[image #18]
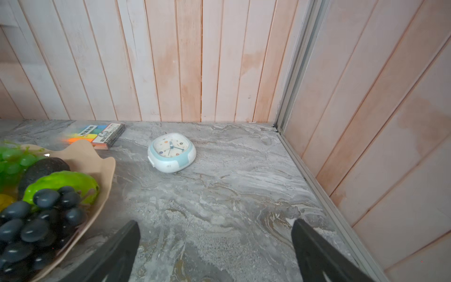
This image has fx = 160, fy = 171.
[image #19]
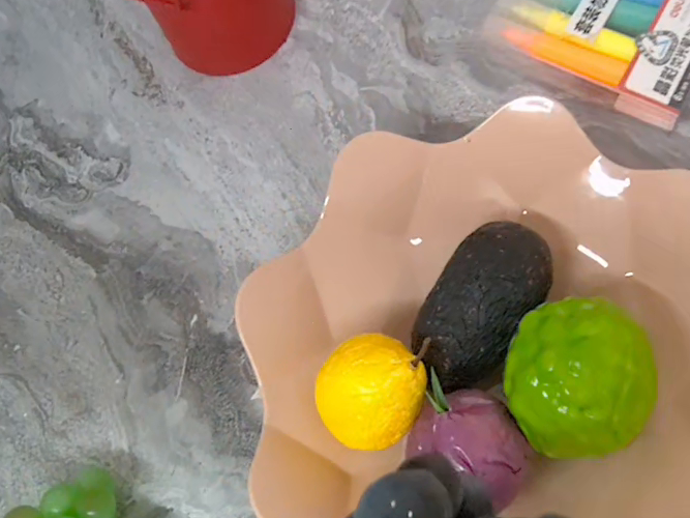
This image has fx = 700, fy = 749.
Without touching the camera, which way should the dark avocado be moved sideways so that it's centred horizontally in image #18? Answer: right
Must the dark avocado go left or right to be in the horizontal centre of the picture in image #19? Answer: left
